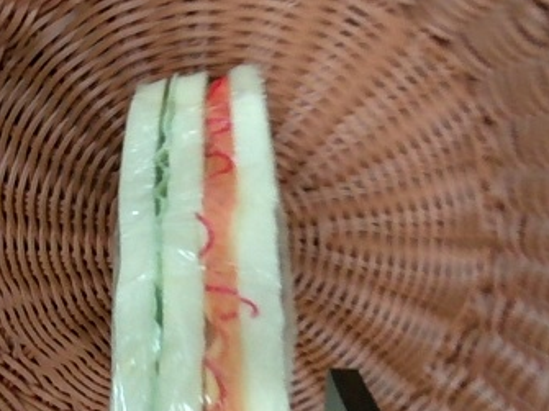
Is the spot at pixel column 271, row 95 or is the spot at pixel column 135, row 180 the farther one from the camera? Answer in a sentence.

That would be the spot at pixel column 271, row 95.

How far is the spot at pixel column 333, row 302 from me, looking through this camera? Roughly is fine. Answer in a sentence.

That's 27 cm.

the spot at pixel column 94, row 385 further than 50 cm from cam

No.

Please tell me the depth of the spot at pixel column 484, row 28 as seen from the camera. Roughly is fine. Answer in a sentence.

It's 23 cm away.

